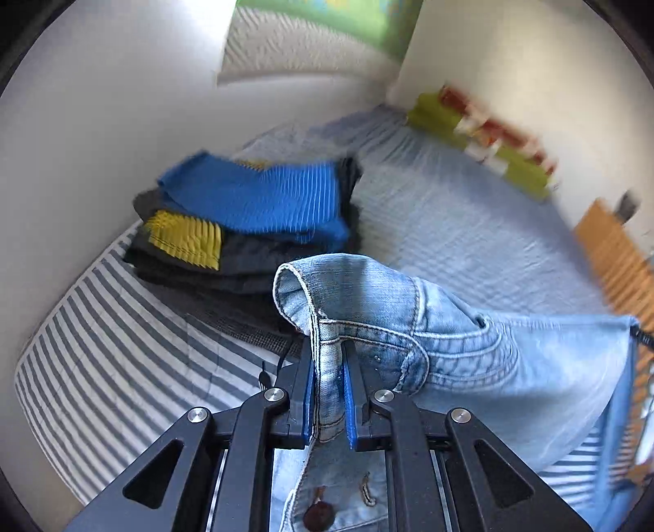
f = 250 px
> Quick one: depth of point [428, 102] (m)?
1.119 m.
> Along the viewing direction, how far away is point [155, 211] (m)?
It's 0.247 m away.
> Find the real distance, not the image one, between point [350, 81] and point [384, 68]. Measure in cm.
About 44.6 cm apart.
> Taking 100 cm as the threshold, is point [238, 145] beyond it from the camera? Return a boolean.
false
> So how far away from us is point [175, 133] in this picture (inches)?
Somewhere near 13.6 in.
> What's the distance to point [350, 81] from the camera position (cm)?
Close to 79.3 cm.
